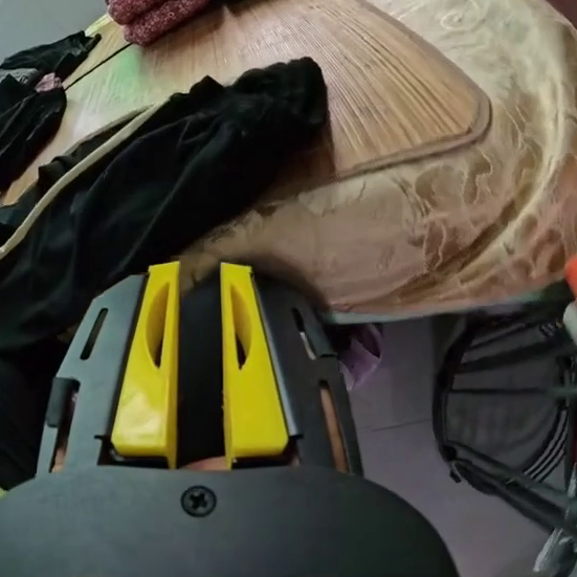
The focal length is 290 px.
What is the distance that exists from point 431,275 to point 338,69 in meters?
0.299

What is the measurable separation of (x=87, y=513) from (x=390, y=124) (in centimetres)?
37.2

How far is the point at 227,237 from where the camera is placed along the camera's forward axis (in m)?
0.299

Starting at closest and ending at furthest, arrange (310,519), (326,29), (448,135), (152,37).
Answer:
(310,519) < (448,135) < (326,29) < (152,37)

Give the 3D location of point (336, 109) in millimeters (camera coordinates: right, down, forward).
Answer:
(70, -213, 323)

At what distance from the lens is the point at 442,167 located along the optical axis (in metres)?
0.268

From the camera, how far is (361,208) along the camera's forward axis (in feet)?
0.926

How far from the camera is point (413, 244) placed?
0.971 ft

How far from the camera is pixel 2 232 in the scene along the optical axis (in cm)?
39.3

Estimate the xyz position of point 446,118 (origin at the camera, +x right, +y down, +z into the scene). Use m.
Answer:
(0.185, -0.177, 0.275)

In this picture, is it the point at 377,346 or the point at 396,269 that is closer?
the point at 396,269

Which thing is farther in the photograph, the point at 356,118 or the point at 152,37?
the point at 152,37

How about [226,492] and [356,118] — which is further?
[356,118]

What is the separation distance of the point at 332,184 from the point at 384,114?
116 mm

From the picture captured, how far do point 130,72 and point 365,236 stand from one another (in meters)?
0.729

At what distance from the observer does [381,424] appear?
0.774 m

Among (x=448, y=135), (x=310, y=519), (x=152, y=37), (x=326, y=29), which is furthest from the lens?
(x=152, y=37)

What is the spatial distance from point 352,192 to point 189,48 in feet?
1.886

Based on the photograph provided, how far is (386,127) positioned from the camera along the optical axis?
0.293 metres

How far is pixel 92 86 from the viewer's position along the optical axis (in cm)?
60.3

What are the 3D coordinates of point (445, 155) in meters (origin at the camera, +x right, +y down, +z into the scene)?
(0.167, -0.128, 0.267)

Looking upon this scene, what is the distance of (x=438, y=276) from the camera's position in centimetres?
31.6

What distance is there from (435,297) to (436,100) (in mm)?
223
